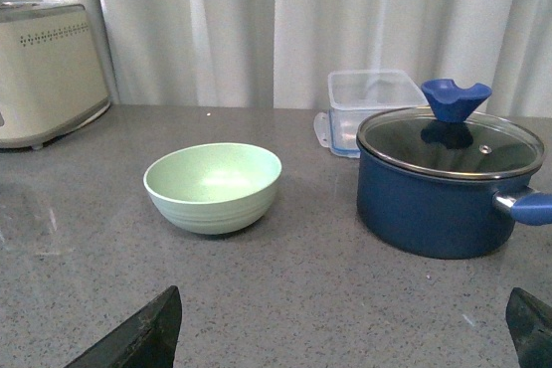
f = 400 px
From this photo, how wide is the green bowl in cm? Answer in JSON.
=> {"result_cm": 11.9}
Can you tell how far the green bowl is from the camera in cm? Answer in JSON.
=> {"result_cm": 43.9}
